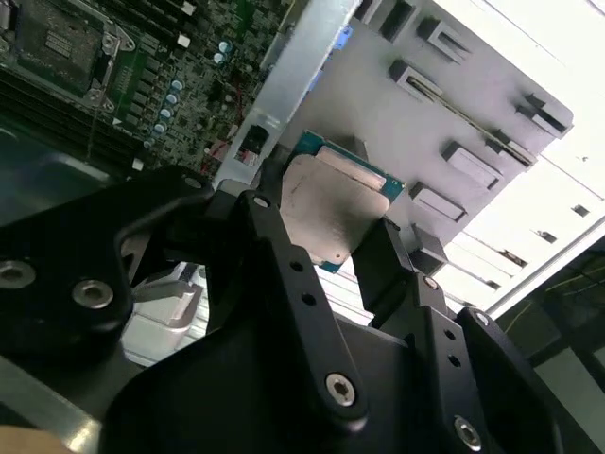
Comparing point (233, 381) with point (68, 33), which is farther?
point (68, 33)

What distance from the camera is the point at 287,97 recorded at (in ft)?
0.520

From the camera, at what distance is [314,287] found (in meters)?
0.085

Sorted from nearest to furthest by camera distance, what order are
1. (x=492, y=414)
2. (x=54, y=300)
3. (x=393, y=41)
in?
(x=54, y=300)
(x=492, y=414)
(x=393, y=41)

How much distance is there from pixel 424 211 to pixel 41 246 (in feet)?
1.164

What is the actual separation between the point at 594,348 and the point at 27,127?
163.9 centimetres

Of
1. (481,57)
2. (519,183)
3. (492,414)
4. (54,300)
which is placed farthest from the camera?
(519,183)

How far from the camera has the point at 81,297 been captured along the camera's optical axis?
0.062m

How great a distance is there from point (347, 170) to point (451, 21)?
21.7cm

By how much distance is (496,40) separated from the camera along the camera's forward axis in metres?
0.294

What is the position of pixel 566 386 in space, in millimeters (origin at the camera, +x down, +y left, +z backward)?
(703, -1152, -1604)

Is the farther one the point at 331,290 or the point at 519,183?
the point at 331,290

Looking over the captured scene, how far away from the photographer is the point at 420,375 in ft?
0.270

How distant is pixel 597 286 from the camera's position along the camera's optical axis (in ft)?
4.788

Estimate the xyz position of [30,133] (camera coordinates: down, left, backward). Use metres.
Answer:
(-0.080, 0.239, -0.327)

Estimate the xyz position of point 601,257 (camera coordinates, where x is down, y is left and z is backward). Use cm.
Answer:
(12.4, -111.2, -136.8)

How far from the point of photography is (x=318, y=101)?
0.319m

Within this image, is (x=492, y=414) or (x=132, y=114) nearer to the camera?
(x=492, y=414)

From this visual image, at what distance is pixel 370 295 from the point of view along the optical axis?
0.455 feet

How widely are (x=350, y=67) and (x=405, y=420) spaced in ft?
0.936

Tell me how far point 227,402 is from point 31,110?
35.6 centimetres

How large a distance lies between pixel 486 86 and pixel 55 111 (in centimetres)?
36.4

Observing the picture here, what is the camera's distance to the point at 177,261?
106 millimetres
